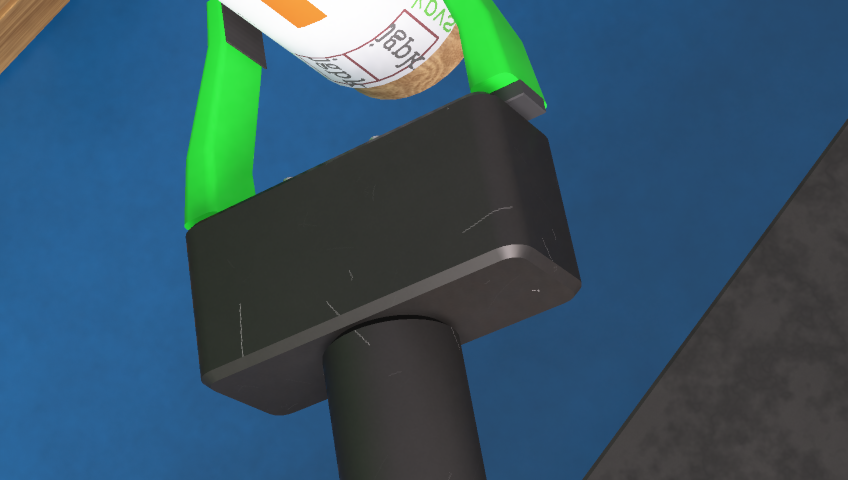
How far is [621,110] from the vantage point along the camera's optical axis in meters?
1.568

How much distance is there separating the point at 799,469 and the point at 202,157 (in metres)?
0.387

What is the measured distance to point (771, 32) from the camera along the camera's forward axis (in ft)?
5.215

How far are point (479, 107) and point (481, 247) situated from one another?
1.84 inches

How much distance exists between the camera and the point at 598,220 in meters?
1.534

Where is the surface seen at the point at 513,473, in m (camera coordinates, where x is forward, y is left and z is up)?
(1.463, -0.080, -0.208)

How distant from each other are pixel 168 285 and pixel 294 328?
1036 millimetres

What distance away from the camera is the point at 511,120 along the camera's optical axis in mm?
508

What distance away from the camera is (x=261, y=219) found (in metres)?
0.530

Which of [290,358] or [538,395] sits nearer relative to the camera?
[290,358]

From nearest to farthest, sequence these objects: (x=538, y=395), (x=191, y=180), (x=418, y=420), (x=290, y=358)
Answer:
(x=418, y=420) → (x=290, y=358) → (x=191, y=180) → (x=538, y=395)

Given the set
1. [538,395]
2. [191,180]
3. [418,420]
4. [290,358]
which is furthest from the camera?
[538,395]

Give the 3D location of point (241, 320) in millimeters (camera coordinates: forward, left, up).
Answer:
(520, 58, -26)

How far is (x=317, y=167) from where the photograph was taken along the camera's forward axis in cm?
52.5

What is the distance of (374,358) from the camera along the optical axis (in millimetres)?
491

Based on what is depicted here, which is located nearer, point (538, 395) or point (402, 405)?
point (402, 405)

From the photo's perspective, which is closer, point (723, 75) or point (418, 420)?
point (418, 420)

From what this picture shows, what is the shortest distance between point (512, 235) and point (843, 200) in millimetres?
424

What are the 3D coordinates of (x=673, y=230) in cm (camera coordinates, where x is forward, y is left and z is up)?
(153.0, -23.3, 0.9)

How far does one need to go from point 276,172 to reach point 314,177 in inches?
40.89

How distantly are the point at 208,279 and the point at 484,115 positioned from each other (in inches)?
4.24

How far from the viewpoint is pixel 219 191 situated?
56.2 centimetres

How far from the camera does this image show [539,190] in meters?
0.505
